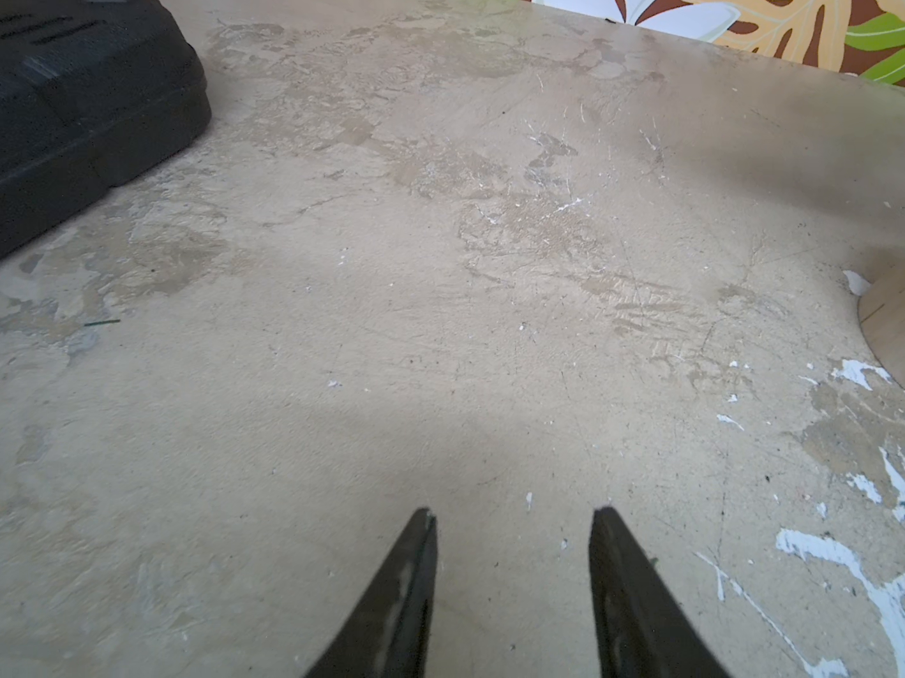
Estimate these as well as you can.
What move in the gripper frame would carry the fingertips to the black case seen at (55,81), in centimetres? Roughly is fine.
left 20cm / up 8cm / forward 14cm
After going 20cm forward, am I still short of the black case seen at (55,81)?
no
